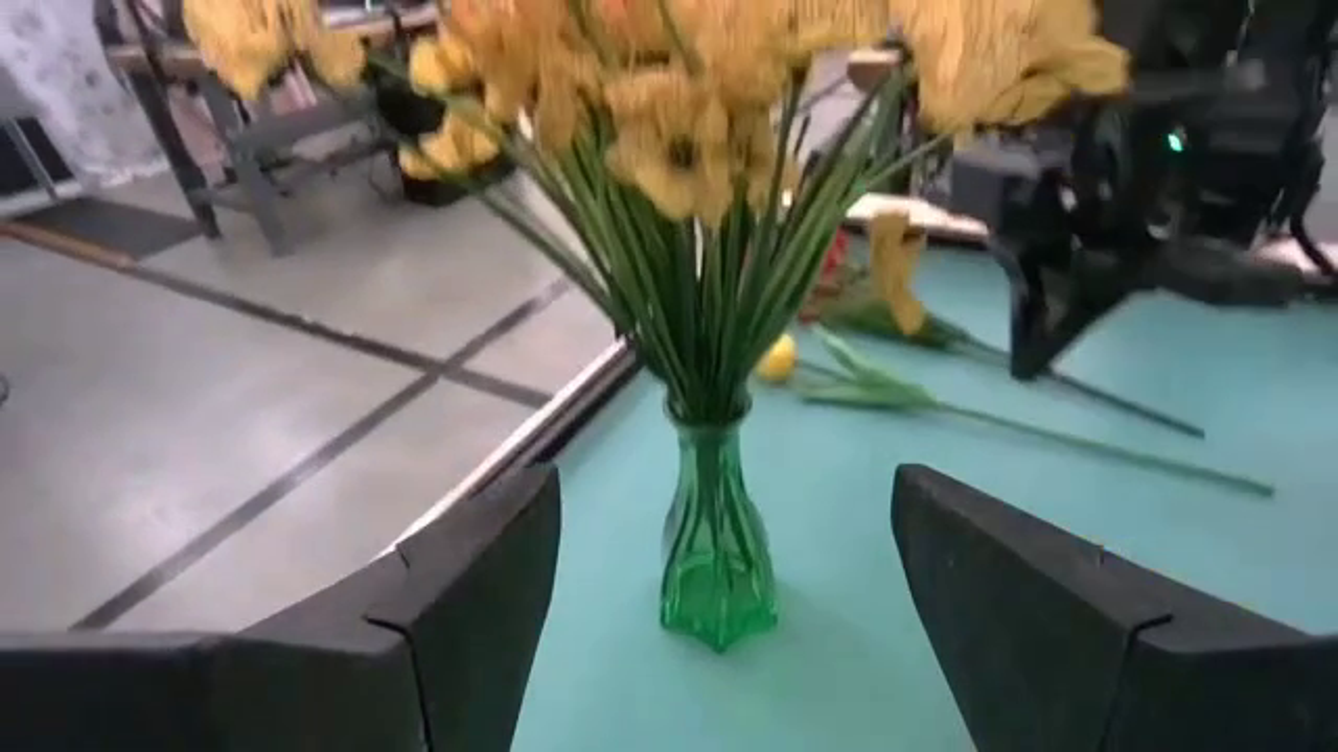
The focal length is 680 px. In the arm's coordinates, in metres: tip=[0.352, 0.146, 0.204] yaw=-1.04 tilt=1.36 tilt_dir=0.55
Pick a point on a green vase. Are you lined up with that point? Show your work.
Green vase: pixel (718, 592)
Going straight down, the gripper lands: below the image
Error right in the image ~ -0.006 m
Error up in the image ~ 0.132 m
Image right, in the arm's axes = (cos(yaw), sin(yaw)) = (cos(-1.04), sin(-1.04)) = (0.506, -0.862)
Image up, in the arm's axes = (-sin(yaw), cos(yaw)) = (0.862, 0.506)
Move = error right * image right + error up * image up = -0.006 * (0.506, -0.862) + 0.132 * (0.862, 0.506) = (0.111, 0.072) m
New position = tip + move = (0.352, 0.146) + (0.111, 0.072) = (0.463, 0.218) m
Distance to move = sqrt(0.111**2 + 0.072**2) = 0.132 m
Lined up (within 0.02 m)? 0.132 >= 0.02, so no
